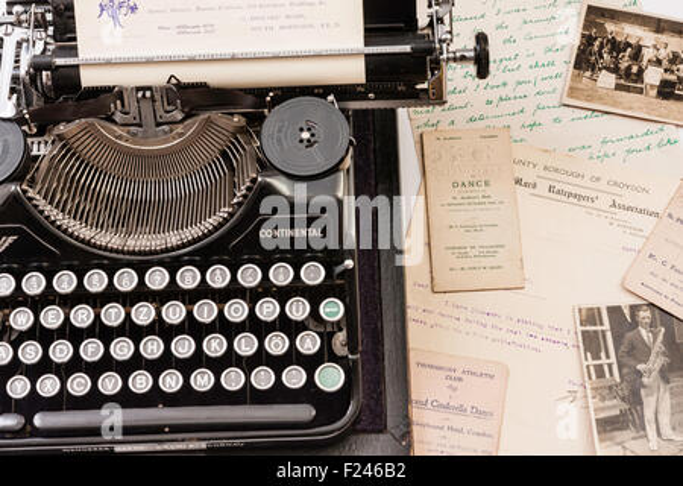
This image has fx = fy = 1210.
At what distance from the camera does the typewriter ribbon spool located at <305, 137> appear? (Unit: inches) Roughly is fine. 28 inches
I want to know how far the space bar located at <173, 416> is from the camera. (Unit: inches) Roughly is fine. 29 inches
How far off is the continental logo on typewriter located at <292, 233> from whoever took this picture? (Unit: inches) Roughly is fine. 29 inches
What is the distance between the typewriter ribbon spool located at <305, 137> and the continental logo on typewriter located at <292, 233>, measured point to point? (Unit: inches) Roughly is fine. 2 inches
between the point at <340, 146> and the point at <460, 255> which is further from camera the point at <460, 255>
